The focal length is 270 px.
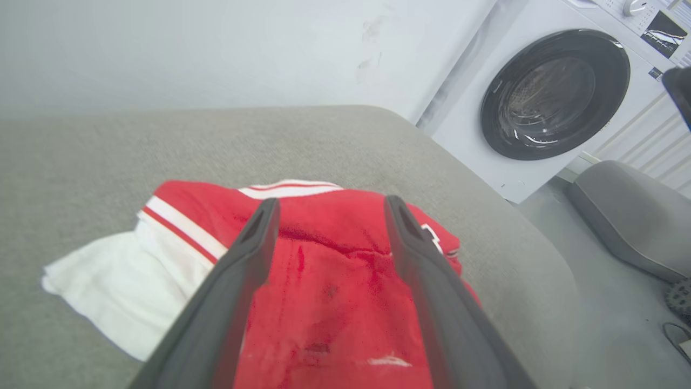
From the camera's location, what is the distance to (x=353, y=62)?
0.651 m

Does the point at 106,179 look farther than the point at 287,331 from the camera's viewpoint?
Yes

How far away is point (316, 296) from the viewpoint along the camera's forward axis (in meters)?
0.152

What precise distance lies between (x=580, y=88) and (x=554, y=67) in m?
0.189

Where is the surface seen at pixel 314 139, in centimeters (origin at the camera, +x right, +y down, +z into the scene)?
(-4.0, -6.3, 35.7)

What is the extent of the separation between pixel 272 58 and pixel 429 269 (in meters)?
0.549

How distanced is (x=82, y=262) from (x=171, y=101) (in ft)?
1.296

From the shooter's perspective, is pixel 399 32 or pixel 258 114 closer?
pixel 258 114

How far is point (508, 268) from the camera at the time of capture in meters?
0.327

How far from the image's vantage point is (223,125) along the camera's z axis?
12.18 inches

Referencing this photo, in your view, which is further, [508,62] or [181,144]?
[508,62]

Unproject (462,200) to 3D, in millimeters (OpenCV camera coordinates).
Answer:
(177, 21, 398)

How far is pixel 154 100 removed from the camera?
44.2 cm

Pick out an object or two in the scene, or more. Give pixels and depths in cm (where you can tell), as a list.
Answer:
- garment (330,302)
- washing machine (550,92): 117.5 cm

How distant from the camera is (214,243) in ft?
0.584

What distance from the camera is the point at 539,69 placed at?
3.615 feet

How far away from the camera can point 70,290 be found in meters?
0.141

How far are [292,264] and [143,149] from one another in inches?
7.34
